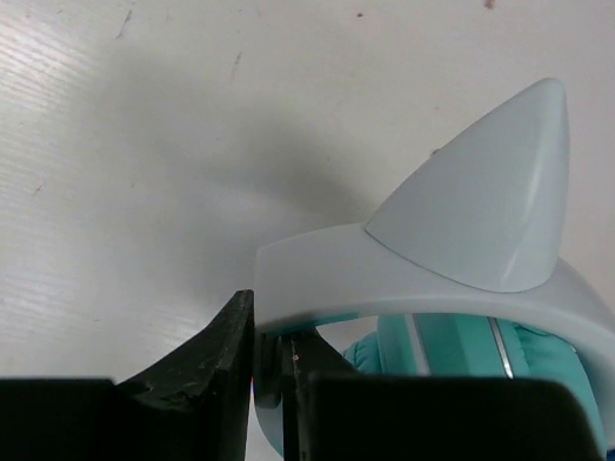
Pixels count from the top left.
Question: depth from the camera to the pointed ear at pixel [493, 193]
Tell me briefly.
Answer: Roughly 10.1 centimeters.

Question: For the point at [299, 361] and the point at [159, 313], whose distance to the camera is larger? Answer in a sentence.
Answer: The farther one is the point at [159, 313].

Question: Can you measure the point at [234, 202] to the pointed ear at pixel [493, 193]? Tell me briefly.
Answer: ~21.9 centimeters

